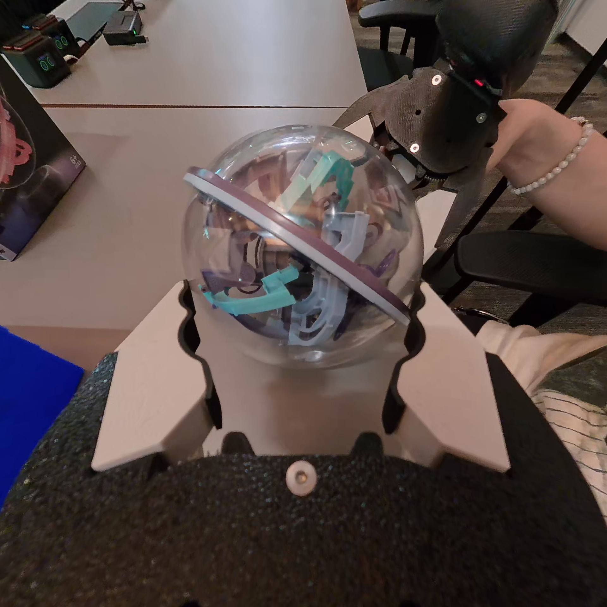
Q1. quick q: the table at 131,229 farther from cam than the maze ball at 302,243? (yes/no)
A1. yes

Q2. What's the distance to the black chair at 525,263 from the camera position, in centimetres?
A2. 31.9

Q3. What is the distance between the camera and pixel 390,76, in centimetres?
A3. 89.1

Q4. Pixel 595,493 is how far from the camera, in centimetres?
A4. 17.8

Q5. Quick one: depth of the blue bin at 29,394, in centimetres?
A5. 17.4

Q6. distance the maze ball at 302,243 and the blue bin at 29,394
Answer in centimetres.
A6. 22.0

